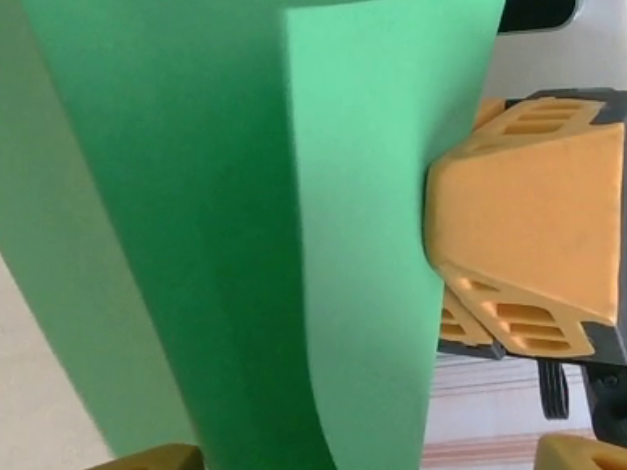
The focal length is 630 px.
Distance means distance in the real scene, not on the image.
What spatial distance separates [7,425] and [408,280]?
295mm

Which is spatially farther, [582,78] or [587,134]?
[582,78]

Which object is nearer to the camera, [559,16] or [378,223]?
[378,223]

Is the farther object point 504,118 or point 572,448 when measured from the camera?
point 504,118

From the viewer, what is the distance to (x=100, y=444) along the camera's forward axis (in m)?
0.38

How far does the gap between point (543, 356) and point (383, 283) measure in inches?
2.33

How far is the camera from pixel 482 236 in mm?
94

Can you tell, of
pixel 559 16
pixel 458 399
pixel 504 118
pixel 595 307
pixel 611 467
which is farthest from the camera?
pixel 458 399

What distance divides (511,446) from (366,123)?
700 millimetres

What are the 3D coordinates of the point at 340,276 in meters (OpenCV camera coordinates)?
(0.004, 0.006, 0.084)

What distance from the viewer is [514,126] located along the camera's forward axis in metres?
0.11

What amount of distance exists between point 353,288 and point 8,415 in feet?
0.97

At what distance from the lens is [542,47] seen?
0.17 meters

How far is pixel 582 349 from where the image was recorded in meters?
0.12

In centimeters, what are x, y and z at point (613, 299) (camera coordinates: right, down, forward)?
(4.9, 1.1, 9.9)

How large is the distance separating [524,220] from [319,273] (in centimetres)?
3.5

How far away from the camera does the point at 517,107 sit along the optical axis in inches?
5.21

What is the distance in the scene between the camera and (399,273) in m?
0.09

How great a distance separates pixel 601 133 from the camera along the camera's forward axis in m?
0.10

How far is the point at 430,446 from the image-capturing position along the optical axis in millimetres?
733

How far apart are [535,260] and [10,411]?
30.7cm

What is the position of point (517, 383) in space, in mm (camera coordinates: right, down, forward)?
(227, 165, 683)

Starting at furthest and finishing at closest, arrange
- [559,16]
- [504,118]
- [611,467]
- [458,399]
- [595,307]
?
[458,399] > [559,16] > [504,118] > [595,307] > [611,467]
